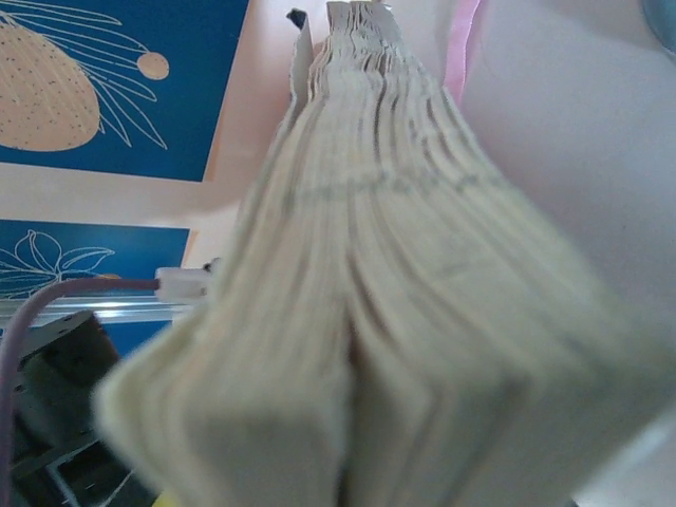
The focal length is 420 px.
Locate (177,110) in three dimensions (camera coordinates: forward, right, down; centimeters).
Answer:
(54.5, -20.7, -18.7)

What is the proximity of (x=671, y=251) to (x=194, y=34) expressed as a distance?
1.602ft

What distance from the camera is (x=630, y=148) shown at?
22.7cm

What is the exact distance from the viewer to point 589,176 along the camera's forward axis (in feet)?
0.807

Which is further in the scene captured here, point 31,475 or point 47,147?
point 47,147

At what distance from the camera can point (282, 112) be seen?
58.4 cm

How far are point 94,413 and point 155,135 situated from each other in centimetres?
44.6

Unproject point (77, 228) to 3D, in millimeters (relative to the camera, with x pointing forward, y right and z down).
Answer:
(680, -426, -38)

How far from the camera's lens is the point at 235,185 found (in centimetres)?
68.3

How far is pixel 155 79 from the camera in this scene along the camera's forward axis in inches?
19.75

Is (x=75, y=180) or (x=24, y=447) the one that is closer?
(x=24, y=447)

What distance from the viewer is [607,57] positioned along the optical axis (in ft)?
0.783

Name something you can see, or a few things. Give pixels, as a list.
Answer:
- books [391,297]

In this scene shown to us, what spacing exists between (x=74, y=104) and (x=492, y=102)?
482 millimetres

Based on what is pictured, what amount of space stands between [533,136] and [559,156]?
1.01 inches

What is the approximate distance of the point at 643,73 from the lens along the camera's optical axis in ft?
0.729

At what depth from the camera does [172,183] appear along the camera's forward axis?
64.9 cm

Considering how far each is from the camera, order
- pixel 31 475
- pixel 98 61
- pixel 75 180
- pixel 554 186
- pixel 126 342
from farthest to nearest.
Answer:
pixel 126 342 → pixel 75 180 → pixel 98 61 → pixel 554 186 → pixel 31 475
